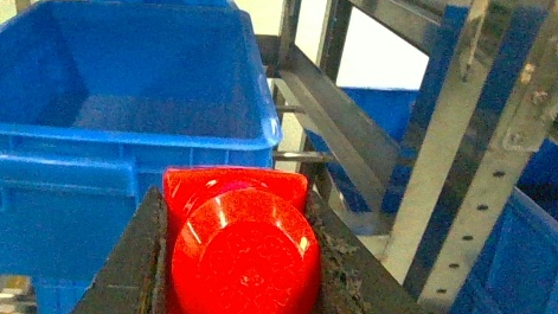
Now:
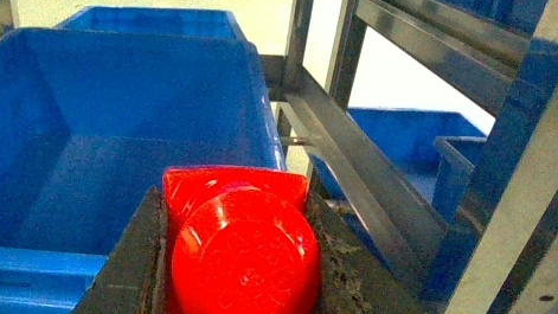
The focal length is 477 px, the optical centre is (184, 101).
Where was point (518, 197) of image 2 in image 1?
[447, 110]
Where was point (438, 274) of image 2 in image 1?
[395, 188]
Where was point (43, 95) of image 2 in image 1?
[64, 59]
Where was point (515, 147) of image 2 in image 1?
[443, 70]
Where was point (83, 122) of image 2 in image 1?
[98, 84]
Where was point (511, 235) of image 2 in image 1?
[445, 144]
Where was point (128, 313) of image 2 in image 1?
on the gripper
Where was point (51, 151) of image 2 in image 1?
[71, 107]
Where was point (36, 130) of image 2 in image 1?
[57, 91]
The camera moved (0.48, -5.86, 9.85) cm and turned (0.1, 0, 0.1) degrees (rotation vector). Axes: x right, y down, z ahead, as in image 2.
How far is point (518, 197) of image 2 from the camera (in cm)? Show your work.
Same point in image 1: (447, 110)
Lens distortion: small
Without the rotation = (447, 110) rotated by (-0.1, 0, -0.1) degrees = (447, 110)
Shift in y = 110 - 197 = -87 px
Pixels from centre = 110 - 101 = 9 px
Depth = (focal length × move down - pixels from centre × move ahead) / shift = (477 × (-5.86) - 9 × 9.85) / (-87) = (-2795.22 - 88.65) / (-87) = -2883.87 / (-87) = 33.1 cm
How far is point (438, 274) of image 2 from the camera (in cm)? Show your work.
Same point in image 1: (395, 188)
Lens distortion: small
Without the rotation = (395, 188) rotated by (-0.1, 0, -0.1) degrees = (395, 188)
Shift in y = 188 - 274 = -86 px
Pixels from centre = 188 - 101 = 87 px
Depth = (focal length × move down - pixels from centre × move ahead) / shift = (477 × (-5.86) - 87 × 9.85) / (-86) = (-2795.22 - 856.95) / (-86) = -3652.17 / (-86) = 42.5 cm
